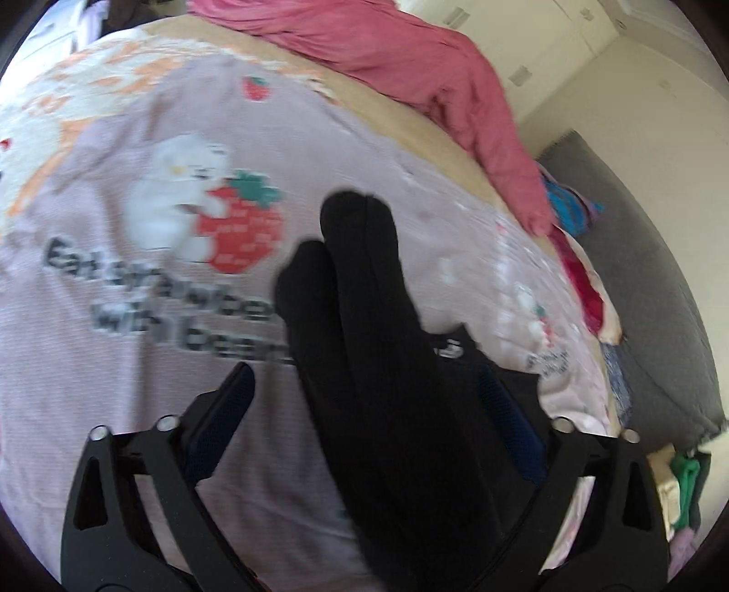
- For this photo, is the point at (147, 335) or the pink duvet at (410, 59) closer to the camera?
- the point at (147, 335)
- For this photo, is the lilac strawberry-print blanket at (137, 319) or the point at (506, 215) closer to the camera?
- the lilac strawberry-print blanket at (137, 319)
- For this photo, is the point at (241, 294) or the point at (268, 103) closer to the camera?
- the point at (241, 294)
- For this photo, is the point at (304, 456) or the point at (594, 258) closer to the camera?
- the point at (304, 456)
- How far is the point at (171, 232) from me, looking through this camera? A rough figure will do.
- around 0.17 metres
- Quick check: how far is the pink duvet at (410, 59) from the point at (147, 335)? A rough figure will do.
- around 1.01 metres
